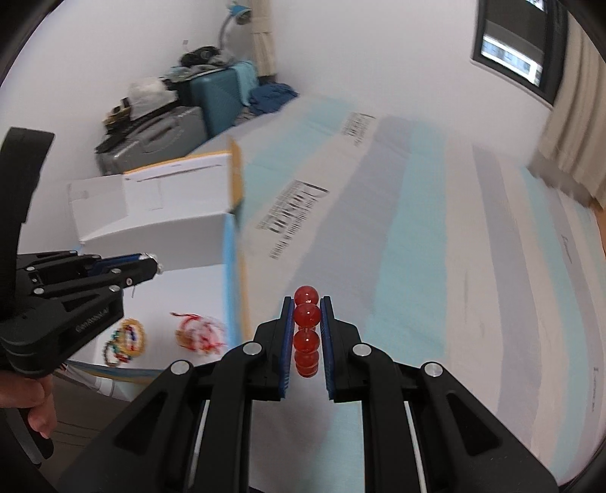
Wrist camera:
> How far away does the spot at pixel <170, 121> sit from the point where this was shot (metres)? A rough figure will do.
roughly 0.68 m
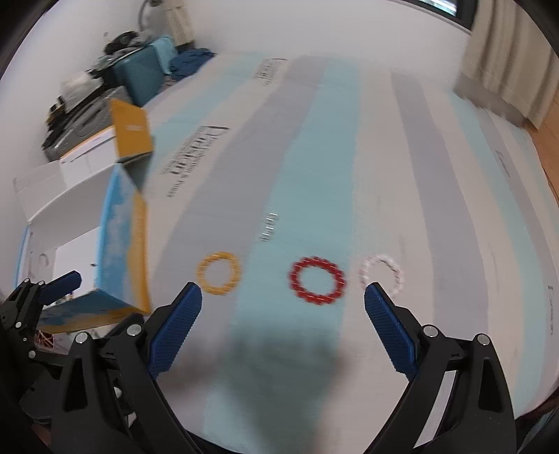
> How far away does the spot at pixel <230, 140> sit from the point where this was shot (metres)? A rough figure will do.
roughly 0.48 m
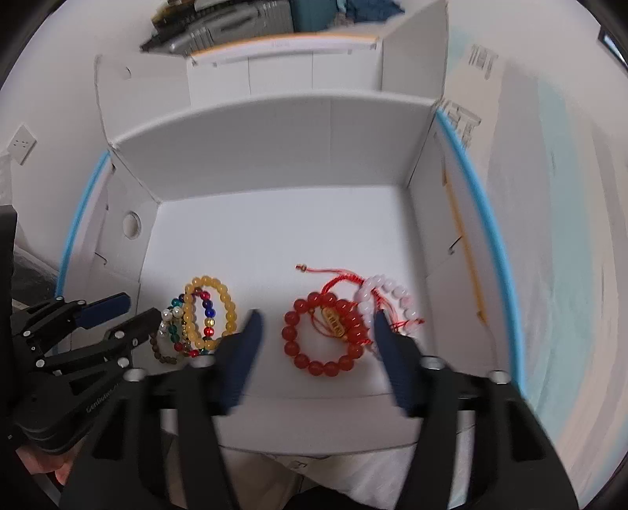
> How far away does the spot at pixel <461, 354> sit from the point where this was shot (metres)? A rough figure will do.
roughly 0.15 m
